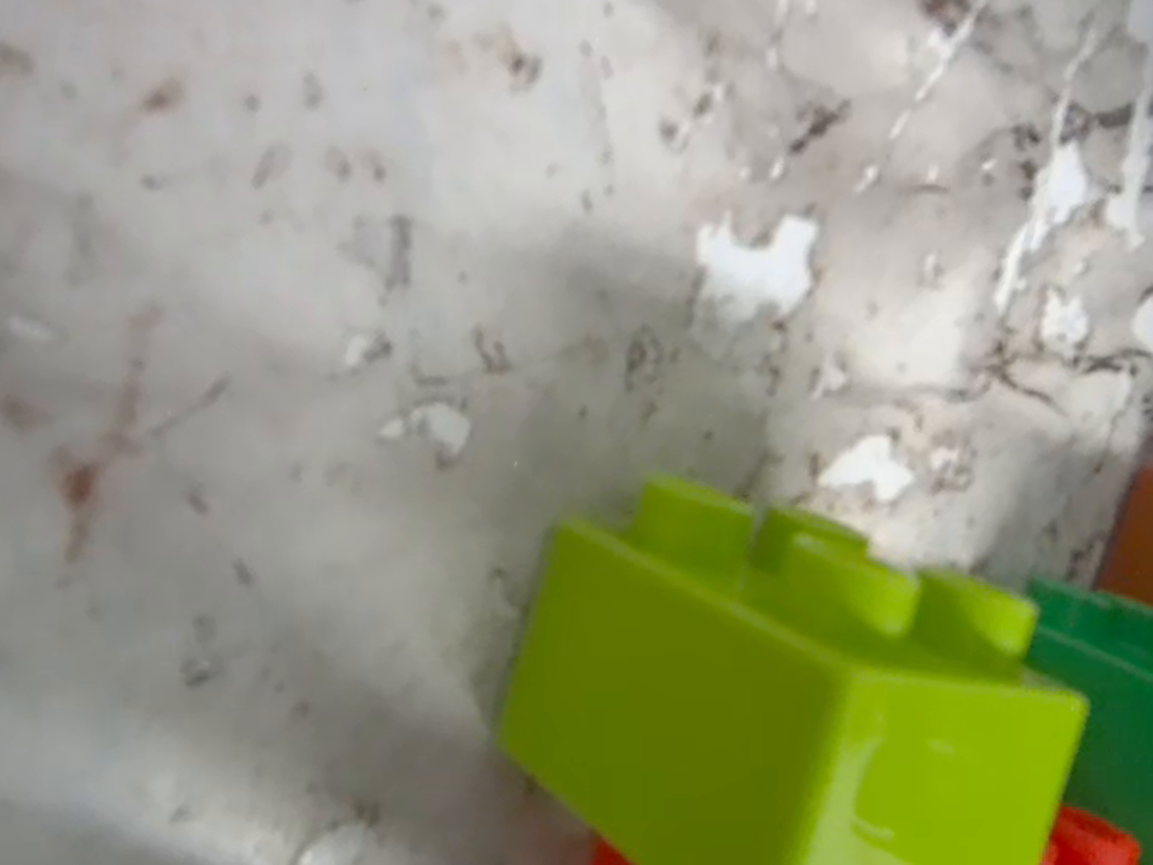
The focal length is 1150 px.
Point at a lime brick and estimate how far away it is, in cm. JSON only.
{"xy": [778, 707], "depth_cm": 7.5}
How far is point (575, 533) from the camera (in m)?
0.09
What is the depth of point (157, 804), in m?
0.08
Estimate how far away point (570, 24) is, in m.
0.09
